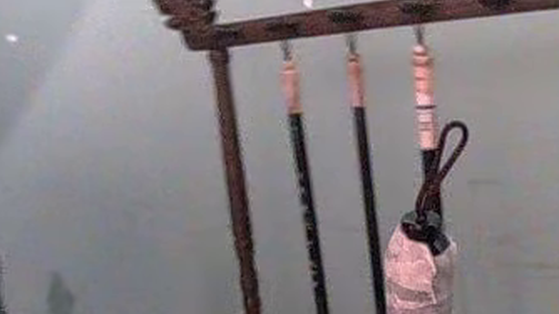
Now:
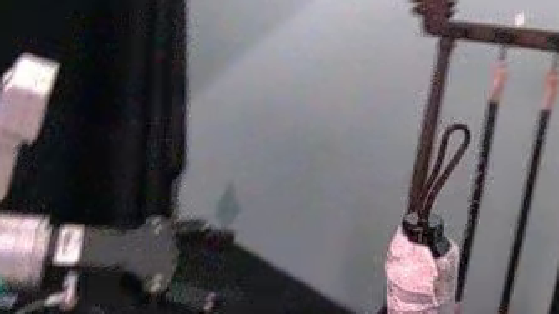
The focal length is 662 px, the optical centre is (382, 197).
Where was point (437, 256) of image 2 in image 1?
moved
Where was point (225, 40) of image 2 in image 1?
out of view
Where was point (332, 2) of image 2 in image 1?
[93, 35]
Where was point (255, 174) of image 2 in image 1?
[76, 255]
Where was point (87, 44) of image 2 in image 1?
out of view
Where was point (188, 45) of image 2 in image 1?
out of view
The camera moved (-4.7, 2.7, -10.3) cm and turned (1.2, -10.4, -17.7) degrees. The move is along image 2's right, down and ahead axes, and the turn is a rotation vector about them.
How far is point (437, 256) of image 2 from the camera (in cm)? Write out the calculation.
In image 1: it moved, so can't triangulate
Depth: about 11.9 cm
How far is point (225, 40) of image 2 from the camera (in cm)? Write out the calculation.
In image 1: out of view, so can't triangulate
Depth: about 99.9 cm
